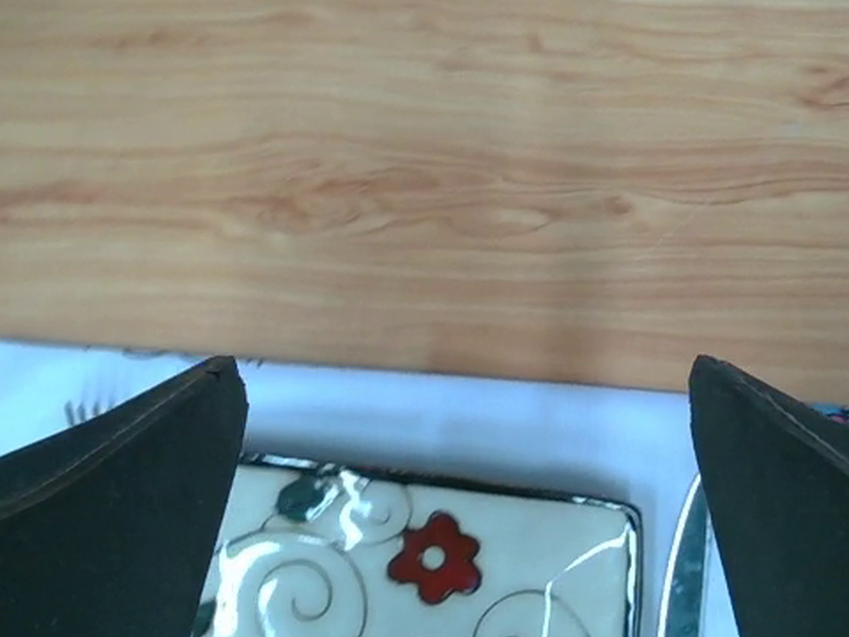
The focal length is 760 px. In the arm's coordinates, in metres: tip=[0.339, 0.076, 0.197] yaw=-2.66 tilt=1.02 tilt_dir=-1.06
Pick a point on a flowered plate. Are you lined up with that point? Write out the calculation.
Flowered plate: at (420, 597)
Going straight down, the gripper lands at: (480, 391)
Gap right in the image ≈ -0.025 m
Gap up in the image ≈ -0.083 m
Image right, in the arm's axes = (cos(yaw), sin(yaw)) = (cos(-2.66), sin(-2.66)) = (-0.886, -0.463)
Image up, in the arm's axes = (-sin(yaw), cos(yaw)) = (0.463, -0.886)
Move = gap right × image right + gap up × image up = -0.025 × (-0.886, -0.463) + (-0.083) × (0.463, -0.886) = (-0.016, 0.085) m
Target = tip + move = (0.339, 0.076) + (-0.016, 0.085) = (0.323, 0.161) m
Distance to move = √((-0.016)² + 0.085²) = 0.086 m
Lined up (within 0.02 m)? 0.086 ≥ 0.02, so no
